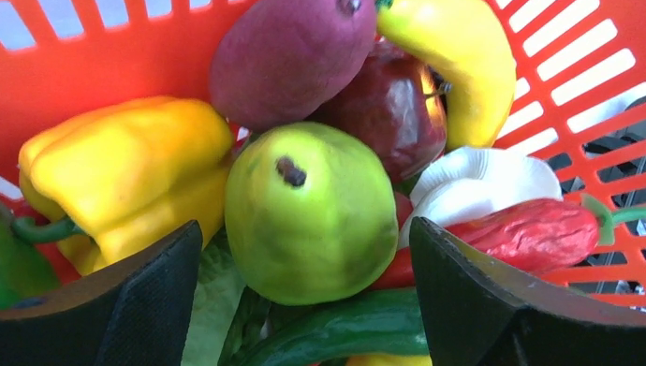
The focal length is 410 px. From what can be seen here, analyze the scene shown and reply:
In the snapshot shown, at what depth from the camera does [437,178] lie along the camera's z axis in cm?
22.9

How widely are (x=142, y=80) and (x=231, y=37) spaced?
4.6 cm

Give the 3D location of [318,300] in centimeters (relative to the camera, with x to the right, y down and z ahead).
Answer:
(-0.2, 4.3, 15.0)

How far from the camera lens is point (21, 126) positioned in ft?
0.510

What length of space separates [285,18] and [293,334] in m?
0.113

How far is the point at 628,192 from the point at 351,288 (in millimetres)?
158

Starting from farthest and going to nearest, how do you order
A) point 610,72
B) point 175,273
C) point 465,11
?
point 610,72 > point 465,11 > point 175,273

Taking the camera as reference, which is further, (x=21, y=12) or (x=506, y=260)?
(x=506, y=260)

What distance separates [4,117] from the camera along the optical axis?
0.147 metres

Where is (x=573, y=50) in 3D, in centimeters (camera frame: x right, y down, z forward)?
(12.6, -6.7, 20.5)

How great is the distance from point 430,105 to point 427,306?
0.324ft

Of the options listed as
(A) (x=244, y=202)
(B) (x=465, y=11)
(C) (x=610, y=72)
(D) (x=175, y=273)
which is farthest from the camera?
(C) (x=610, y=72)

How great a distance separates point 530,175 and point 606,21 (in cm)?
7.8

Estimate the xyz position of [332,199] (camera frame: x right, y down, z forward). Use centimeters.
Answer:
(0.3, 0.5, 12.8)

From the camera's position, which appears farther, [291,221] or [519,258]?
[519,258]

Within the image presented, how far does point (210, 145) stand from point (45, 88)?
0.210 feet

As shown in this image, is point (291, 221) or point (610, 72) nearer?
point (291, 221)

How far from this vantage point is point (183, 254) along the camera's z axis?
0.123 metres

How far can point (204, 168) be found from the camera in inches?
6.59

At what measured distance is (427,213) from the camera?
18.9cm

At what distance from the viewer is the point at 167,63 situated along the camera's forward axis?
6.46 inches

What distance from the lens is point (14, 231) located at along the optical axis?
132mm

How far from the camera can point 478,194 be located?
0.637ft
